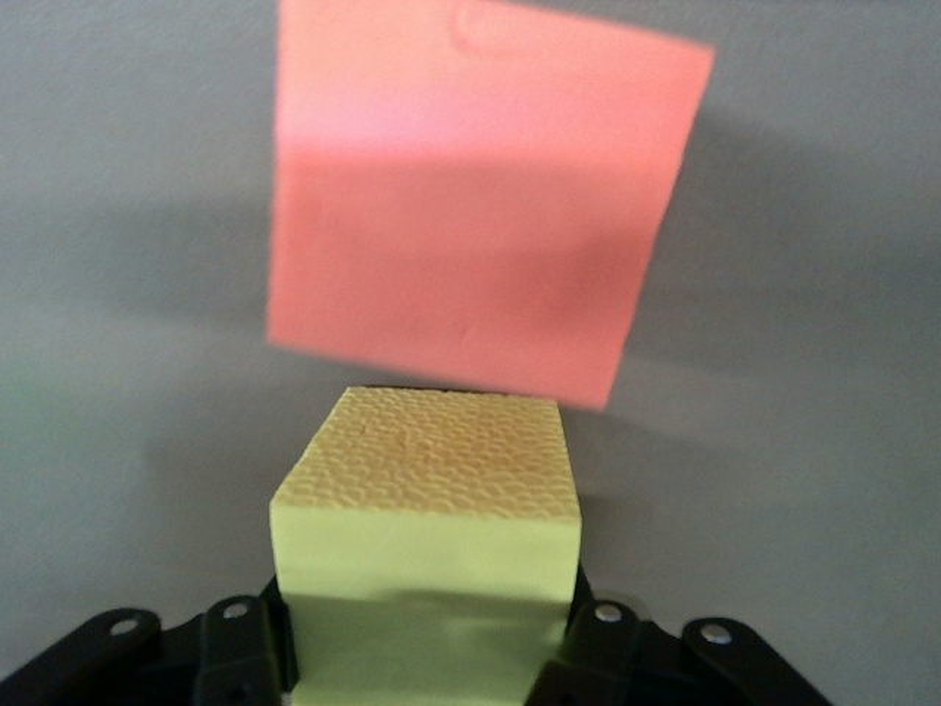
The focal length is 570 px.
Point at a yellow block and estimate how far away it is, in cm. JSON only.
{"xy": [427, 521], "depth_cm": 10.3}
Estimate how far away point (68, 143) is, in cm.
14.9
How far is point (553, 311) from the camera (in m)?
0.153
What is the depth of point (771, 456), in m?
0.166
